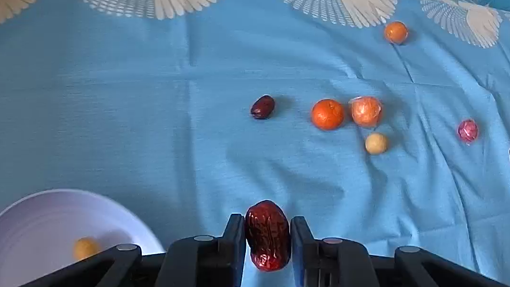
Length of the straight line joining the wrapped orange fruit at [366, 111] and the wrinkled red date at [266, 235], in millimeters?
about 302 mm

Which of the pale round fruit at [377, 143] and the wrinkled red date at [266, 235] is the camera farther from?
the pale round fruit

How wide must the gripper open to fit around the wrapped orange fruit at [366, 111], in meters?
about 0.040 m

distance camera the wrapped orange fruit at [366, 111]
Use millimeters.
about 408 mm

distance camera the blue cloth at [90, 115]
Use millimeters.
about 350 mm

